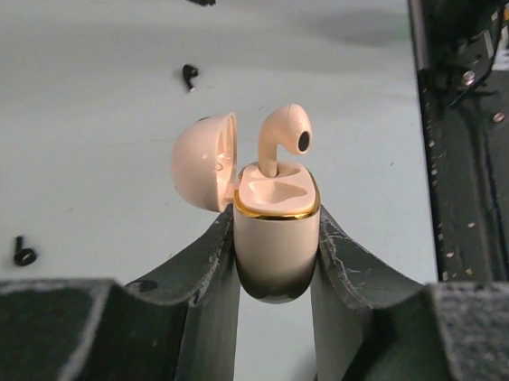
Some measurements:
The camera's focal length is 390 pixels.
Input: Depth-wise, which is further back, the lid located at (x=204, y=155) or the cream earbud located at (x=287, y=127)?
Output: The cream earbud
